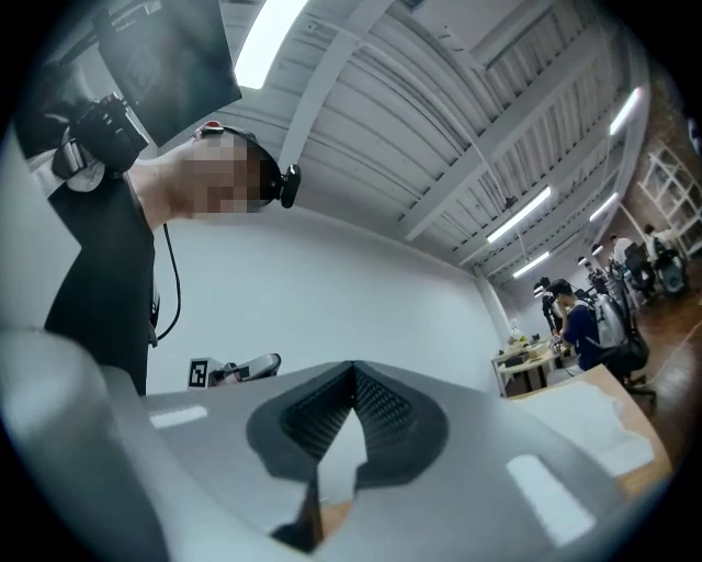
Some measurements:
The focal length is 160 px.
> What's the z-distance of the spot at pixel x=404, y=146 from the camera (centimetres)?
approximately 135.8 cm
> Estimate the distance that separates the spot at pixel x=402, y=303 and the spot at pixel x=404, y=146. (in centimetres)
approximately 161.1 cm
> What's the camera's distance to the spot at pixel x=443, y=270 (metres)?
approximately 2.731 m
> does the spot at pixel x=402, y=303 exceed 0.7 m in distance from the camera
yes
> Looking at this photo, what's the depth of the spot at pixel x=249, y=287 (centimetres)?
approximately 97.0 cm
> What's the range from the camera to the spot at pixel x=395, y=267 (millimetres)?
approximately 1911 mm
